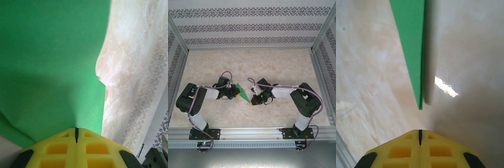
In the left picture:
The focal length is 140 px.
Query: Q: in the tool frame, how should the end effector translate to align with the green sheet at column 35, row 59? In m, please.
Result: left by 0.016 metres / up by 0.057 metres
